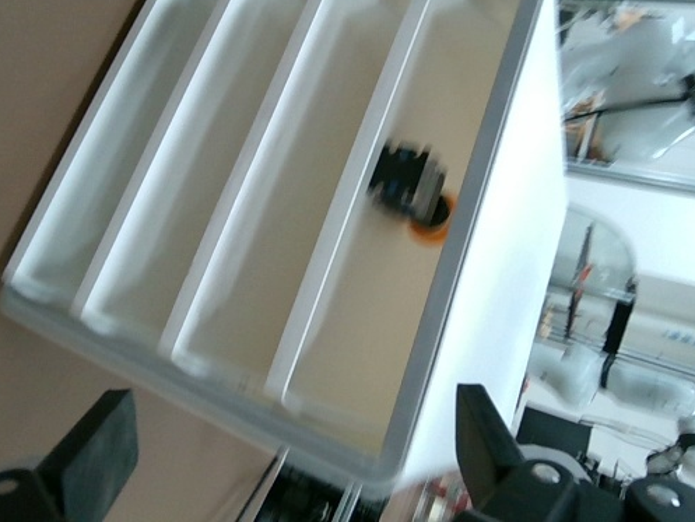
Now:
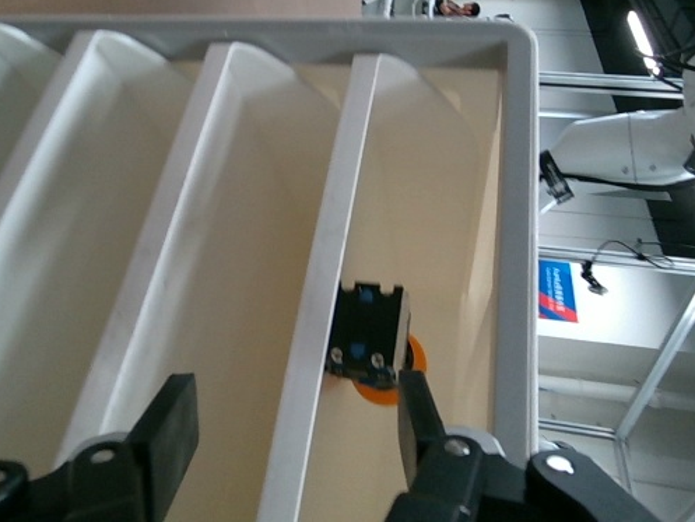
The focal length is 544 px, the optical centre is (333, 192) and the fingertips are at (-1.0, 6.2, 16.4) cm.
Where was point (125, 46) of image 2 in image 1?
out of view
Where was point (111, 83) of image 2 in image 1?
[256, 2]
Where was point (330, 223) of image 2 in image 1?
[377, 102]
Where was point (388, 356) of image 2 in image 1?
[410, 196]
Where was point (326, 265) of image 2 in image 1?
[370, 129]
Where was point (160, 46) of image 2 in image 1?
out of view
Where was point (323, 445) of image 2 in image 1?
[379, 263]
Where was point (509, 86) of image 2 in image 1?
[521, 5]
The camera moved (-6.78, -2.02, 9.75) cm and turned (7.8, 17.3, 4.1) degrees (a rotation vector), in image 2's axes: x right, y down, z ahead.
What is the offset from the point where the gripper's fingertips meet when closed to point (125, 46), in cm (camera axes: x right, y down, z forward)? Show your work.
Match in image 1: out of view, so can't triangulate
Estimated depth ≈ 25.8 cm
Right of the camera = (x − centre x) × depth / focal length = (125 − 333) × 25.8 / 544 = -9.9 cm
Down from the camera = (y − centre y) × depth / focal length = (46 − 192) × 25.8 / 544 = -6.9 cm
From the fingertips = (right, down, depth) − fingertips = (-9.9, -6.9, 25.8) − (-1.0, 6.2, 16.4) = (-8.9, -13.1, 9.4) cm
Between the fingers? no
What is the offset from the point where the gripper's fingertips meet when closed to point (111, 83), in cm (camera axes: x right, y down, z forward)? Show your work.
Match in image 1: (256, 2)
Lens distortion: small
Without the rotation = (256, 2) rotated by (-7.8, -17.3, -4.1) degrees = (70, 81)
Shift in x = 70 − 111 = -41 px
Pixels from centre = 70 − 333 = -263 px
Depth = (focal length × move right − pixels from centre × move ahead) / shift = (544 × (-6.78) − (-263) × 9.75) / (-41) = (-3688.32 − (-2564.25)) / (-41) = -1124.07 / (-41) = 27.4 cm
Right of the camera = (x − centre x) × depth / focal length = (111 − 333) × 27.4 / 544 = -11.2 cm
Down from the camera = (y − centre y) × depth / focal length = (83 − 192) × 27.4 / 544 = -5.5 cm
From the fingertips = (right, down, depth) − fingertips = (-11.2, -5.5, 27.4) − (-1.0, 6.2, 16.4) = (-10.2, -11.7, 11.0) cm
Between the fingers? no
